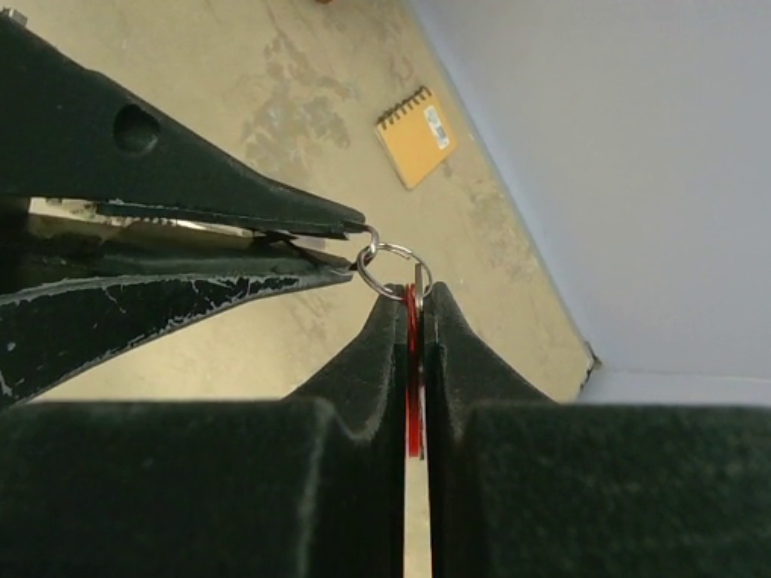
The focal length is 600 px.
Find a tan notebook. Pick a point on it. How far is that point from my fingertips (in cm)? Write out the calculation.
Where the fingertips would meet: pixel (417, 292), depth ≈ 15.0 cm
Tan notebook: pixel (414, 130), depth ≈ 67.4 cm
Ahead = object depth − fingertip depth = 67.4 − 15.0 = 52.4 cm
Right of the fingertips ≈ -0.8 cm
Down from the fingertips ≈ -12.6 cm
Distance = √(ahead² + right² + down²) = √(52.4² + (-0.8)² + (-12.6)²) = 53.9 cm
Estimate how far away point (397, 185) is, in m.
0.66
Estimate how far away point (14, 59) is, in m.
0.07
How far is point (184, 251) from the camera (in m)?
0.12
